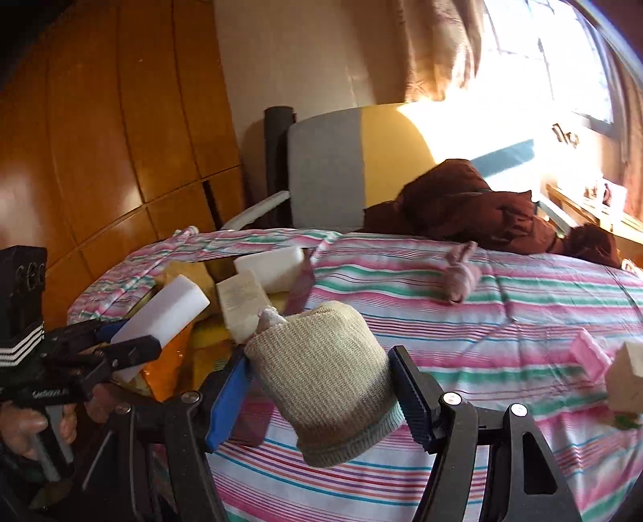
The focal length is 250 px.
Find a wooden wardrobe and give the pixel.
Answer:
[101,141]

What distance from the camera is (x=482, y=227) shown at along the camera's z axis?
0.35 metres

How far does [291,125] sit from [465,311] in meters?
1.23

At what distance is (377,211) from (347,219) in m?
0.46

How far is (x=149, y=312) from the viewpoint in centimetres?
18.5

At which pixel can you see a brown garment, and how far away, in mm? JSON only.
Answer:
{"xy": [462, 205], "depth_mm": 355}

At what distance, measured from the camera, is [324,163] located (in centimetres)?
97.6

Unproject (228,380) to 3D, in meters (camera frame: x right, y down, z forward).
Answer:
(-0.035, 0.037, 0.084)

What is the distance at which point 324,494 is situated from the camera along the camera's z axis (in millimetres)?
131

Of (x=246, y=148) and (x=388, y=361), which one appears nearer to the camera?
(x=388, y=361)

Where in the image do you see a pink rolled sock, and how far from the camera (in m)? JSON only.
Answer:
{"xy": [462, 277], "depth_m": 0.273}

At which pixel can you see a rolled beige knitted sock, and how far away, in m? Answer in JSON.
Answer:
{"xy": [326, 374], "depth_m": 0.093}

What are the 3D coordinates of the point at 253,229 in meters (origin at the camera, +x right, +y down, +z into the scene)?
(-0.178, -0.140, 0.634)

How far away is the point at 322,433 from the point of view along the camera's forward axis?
0.09 meters

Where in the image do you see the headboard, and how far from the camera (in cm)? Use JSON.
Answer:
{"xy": [362, 169], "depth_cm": 91.5}

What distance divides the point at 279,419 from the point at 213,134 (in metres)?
1.49

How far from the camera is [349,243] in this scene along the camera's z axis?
46.7 cm

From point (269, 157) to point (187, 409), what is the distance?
1302 mm

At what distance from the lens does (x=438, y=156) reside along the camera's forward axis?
2.523ft

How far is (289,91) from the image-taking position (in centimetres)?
105.3

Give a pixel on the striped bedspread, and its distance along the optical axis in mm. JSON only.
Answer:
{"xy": [482, 321], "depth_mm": 252}

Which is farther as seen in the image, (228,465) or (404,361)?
(228,465)

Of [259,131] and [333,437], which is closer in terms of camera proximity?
[333,437]
